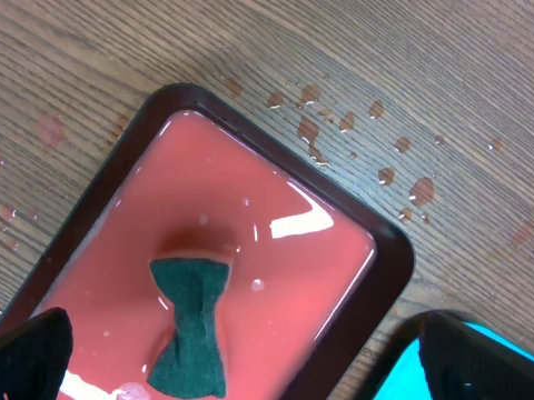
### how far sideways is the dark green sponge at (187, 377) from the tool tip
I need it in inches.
left 1.4 in

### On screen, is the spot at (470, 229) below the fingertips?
no

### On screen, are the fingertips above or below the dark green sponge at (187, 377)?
above

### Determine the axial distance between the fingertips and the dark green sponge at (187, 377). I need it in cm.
8.0 cm

